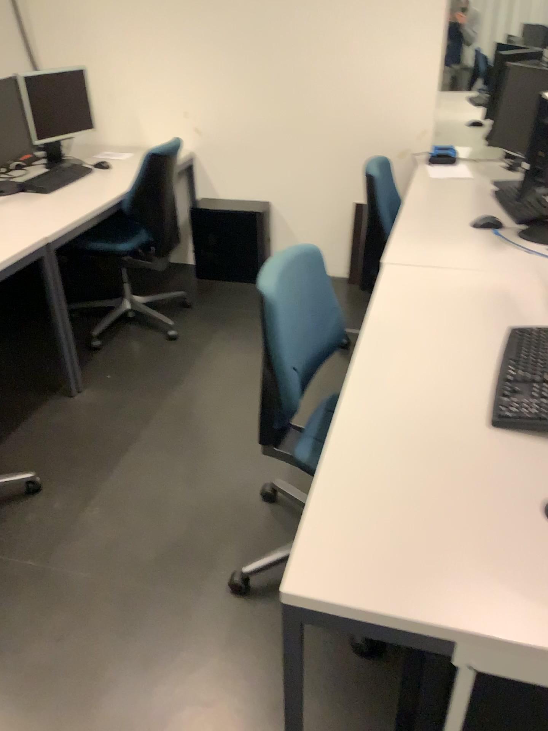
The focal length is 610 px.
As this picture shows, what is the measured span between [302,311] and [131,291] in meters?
2.43

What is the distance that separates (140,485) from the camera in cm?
223

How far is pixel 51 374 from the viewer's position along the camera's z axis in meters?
2.91

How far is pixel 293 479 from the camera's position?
2.18 metres

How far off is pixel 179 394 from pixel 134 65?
6.88 ft

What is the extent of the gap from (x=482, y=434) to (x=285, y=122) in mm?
2738

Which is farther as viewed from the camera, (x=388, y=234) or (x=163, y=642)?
(x=388, y=234)

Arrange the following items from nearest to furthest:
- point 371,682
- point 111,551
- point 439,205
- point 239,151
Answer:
point 371,682 < point 111,551 < point 439,205 < point 239,151

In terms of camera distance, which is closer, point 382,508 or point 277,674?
point 382,508

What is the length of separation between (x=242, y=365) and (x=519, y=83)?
1836 mm

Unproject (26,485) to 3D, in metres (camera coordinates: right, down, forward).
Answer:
(-0.89, 0.46, 2.19)

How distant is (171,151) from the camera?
3473 millimetres

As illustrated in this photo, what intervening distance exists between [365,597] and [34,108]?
123 inches

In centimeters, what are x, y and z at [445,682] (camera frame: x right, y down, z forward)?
(29, 54, 101)

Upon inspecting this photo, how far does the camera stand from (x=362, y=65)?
3271 millimetres

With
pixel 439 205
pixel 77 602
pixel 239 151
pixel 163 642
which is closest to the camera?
pixel 163 642

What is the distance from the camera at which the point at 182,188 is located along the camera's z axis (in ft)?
12.0

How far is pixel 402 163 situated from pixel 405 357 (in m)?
2.18

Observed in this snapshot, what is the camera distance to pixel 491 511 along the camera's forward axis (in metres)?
1.06

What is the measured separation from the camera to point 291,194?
371cm

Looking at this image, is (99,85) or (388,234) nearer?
(388,234)

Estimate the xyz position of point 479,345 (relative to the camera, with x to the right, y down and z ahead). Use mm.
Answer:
(542, -32, 1596)

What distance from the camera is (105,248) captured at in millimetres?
2971
